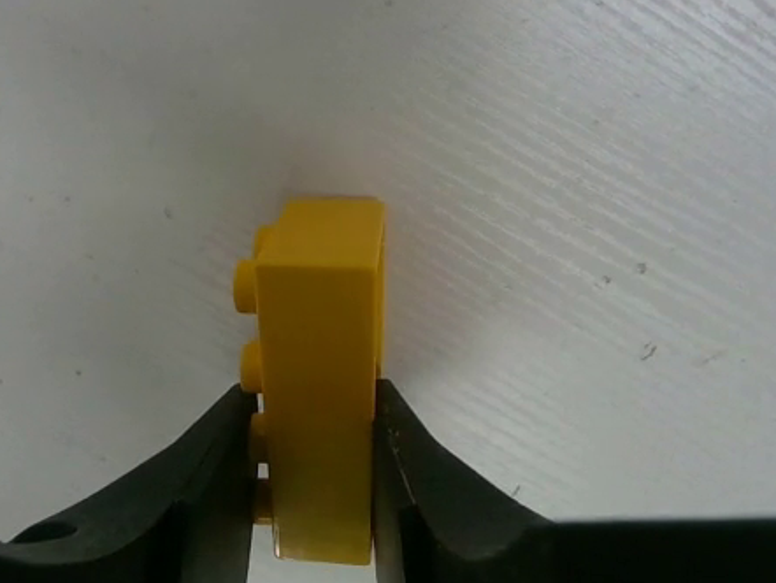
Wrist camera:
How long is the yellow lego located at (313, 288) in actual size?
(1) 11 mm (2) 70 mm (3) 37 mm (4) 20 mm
2
